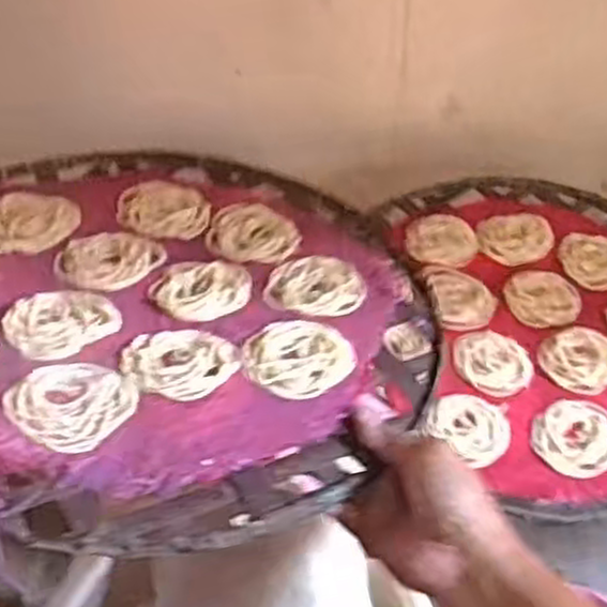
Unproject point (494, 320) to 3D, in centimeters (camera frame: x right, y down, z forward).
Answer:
(18.0, 1.7, 80.3)

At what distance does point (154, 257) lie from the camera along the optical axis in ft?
2.144

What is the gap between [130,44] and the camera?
1.014 meters

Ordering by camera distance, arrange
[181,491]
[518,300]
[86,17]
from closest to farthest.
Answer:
[181,491], [518,300], [86,17]

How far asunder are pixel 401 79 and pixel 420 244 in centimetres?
25.1

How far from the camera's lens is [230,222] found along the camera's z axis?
0.698 m

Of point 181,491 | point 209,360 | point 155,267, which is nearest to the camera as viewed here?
point 181,491

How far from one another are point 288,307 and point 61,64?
1.856 feet

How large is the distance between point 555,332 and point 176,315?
375 mm

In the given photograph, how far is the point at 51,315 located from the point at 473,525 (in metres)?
0.309

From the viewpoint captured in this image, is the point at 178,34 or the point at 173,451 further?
the point at 178,34

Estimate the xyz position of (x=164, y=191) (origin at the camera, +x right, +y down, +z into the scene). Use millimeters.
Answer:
(-114, -91, 721)

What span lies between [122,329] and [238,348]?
0.260 ft

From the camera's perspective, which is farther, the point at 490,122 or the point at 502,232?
the point at 490,122

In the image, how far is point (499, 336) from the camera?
77.9cm

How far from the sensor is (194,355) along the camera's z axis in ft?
1.834

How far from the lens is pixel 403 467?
48.7 centimetres

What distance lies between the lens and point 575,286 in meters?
0.841

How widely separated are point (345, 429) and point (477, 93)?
0.625m

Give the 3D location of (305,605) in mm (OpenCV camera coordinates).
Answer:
(1, 200, 557)

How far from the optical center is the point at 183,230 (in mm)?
695

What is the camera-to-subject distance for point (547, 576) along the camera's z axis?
0.430 metres
